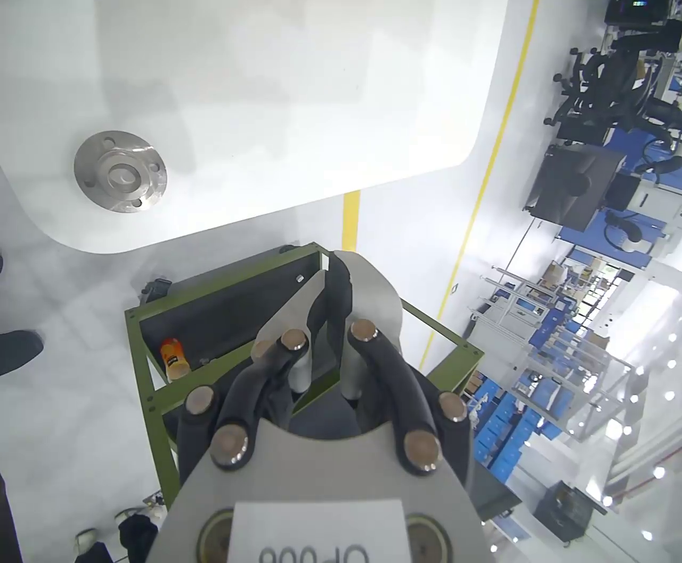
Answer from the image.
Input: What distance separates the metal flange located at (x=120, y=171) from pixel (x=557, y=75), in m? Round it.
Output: The real-world distance between the metal flange located at (x=120, y=171) and pixel (x=557, y=75) is approximately 3.0 metres.
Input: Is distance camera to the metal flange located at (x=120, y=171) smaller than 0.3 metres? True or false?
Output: true
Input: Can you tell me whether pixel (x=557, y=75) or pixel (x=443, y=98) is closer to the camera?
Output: Between pixel (x=557, y=75) and pixel (x=443, y=98), the one closer to the camera is pixel (x=443, y=98).
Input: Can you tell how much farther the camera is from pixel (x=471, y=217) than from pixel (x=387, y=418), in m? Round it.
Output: The depth offset of pixel (x=471, y=217) relative to pixel (x=387, y=418) is 2.1 metres.
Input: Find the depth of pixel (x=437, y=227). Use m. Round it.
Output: The distance from the camera to pixel (x=437, y=227) comes out to 1.9 metres.
